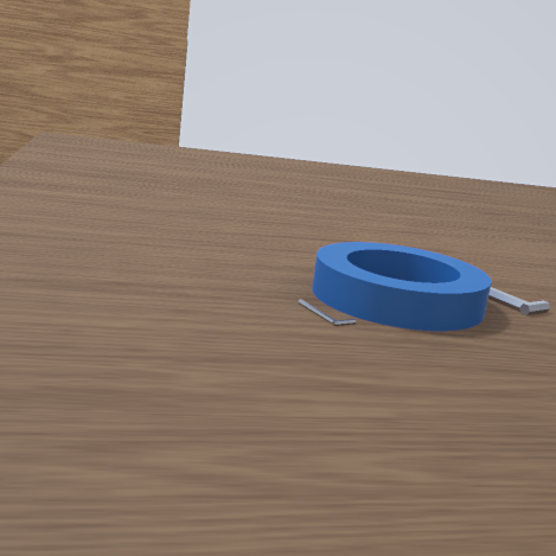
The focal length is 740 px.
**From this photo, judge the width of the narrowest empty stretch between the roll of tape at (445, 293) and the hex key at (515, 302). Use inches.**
0.5 inches.

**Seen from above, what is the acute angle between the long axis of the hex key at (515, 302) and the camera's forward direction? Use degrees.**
36°.

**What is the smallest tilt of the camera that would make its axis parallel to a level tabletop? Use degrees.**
16°.

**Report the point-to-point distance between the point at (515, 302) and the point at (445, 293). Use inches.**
3.6 inches.

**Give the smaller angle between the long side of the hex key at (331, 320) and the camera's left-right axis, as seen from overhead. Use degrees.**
59°.

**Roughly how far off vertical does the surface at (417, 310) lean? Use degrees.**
0°.

